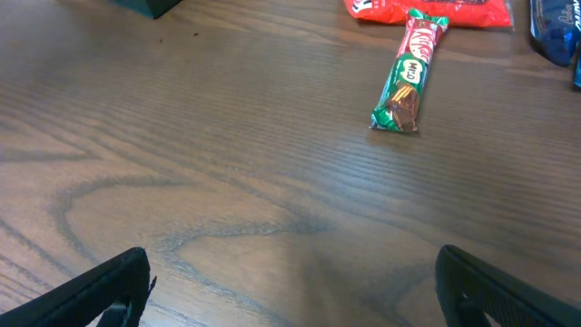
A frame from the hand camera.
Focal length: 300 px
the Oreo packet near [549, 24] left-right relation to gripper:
Right
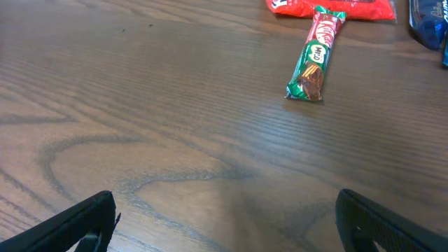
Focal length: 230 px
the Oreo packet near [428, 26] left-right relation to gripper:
Right
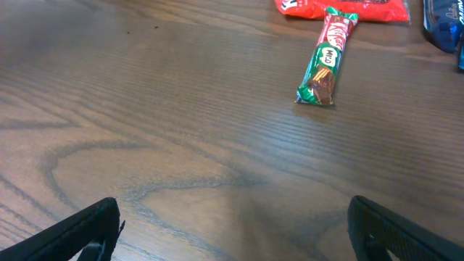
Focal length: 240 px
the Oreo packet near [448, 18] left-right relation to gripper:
Right
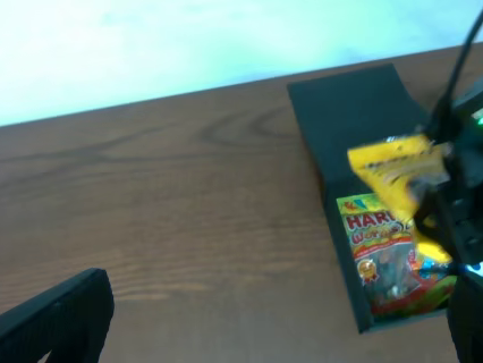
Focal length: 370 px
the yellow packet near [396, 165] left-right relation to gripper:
Right
